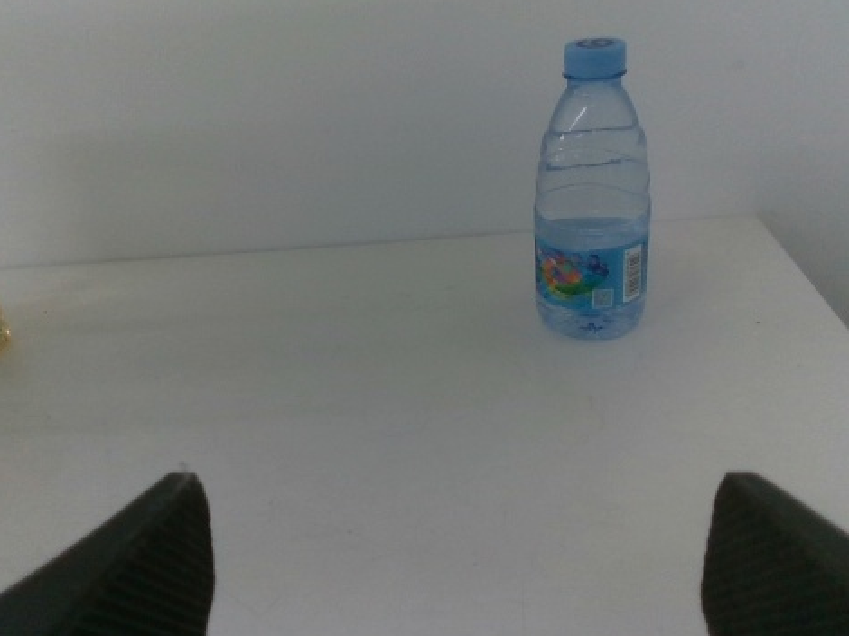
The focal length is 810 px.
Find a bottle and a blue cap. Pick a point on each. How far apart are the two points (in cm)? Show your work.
Bottle: at (593, 205), depth ~ 45.0 cm
Blue cap: at (593, 55), depth ~ 42.6 cm
Difference across the image ~ 7.5 cm
Depth difference = 45.0 - 42.6 = 2.4 cm
Distance = sqrt(difference across the image**2 + depth difference**2) = sqrt(7.5**2 + 2.4**2) = 7.9 cm
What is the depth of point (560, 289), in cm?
47.2
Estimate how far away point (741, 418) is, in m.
0.407
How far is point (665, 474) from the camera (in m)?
0.376
